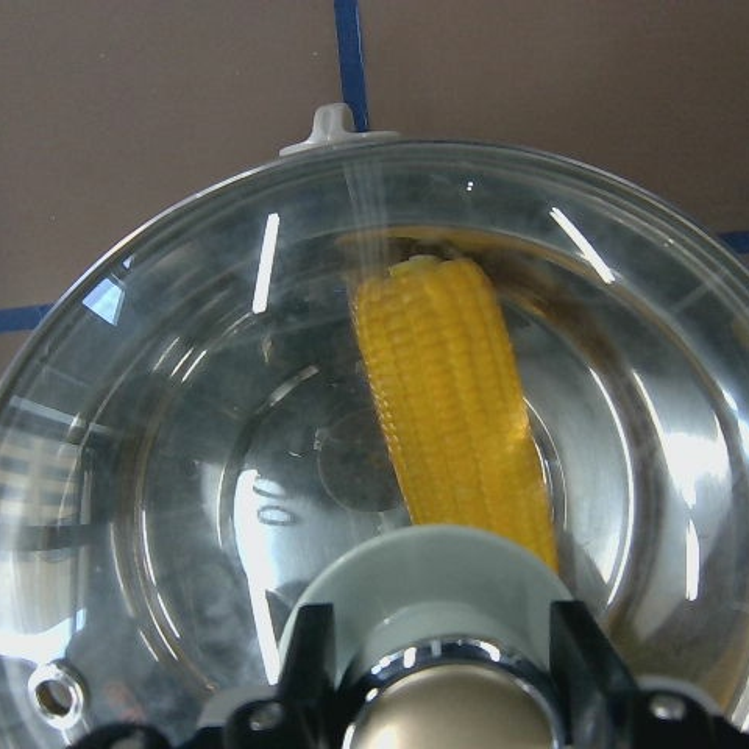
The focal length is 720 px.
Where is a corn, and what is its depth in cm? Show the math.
Location: (431, 326)
Edges: (386, 438), (524, 402)
Apparent size = √((524 - 386)² + (438 - 402)²) = 143 px
Real size ≈ 4.6 cm
Depth = focal length · real size / apparent size = 720 · 4.6 / 143 = 23.2 cm
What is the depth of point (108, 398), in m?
0.20
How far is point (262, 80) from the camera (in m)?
0.30
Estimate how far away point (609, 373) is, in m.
0.25
